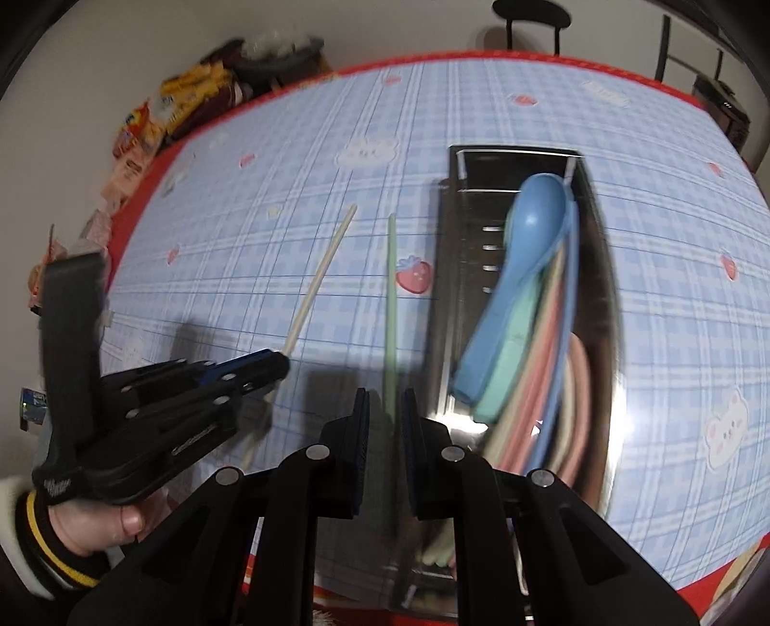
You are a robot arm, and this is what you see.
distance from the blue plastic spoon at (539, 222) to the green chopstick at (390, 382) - 135 millimeters
